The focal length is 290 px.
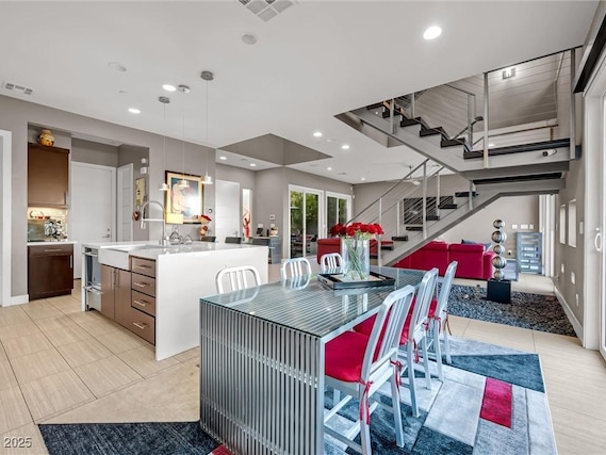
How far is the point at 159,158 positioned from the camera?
5.72 m

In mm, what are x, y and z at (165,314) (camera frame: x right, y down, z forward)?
(-1242, 793, 2655)

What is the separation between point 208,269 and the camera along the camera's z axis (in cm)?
300

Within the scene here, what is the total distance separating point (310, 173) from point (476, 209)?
596 centimetres

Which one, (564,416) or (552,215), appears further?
(552,215)

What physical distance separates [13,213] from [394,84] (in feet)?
18.2

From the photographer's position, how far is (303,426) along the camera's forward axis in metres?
1.23

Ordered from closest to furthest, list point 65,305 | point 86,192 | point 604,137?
point 604,137, point 65,305, point 86,192

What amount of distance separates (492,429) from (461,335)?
5.15 ft

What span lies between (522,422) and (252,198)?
326 inches

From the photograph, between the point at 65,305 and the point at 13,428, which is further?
the point at 65,305

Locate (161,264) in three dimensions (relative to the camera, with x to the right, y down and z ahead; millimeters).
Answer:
(-1262, 334, 2616)

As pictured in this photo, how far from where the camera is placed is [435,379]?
2229 mm

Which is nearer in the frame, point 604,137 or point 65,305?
point 604,137

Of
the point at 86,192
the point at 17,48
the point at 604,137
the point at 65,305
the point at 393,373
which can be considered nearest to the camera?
the point at 393,373

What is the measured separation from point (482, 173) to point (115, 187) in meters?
7.15

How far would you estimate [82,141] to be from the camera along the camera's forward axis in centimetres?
607

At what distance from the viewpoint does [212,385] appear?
1.65 m

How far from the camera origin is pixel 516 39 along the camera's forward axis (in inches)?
104

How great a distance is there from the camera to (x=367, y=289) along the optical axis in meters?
1.98

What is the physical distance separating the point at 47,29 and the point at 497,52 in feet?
14.2

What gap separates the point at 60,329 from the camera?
3.30 m

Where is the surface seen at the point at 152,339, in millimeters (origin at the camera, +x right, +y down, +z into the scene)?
(-1390, 1038, 2720)
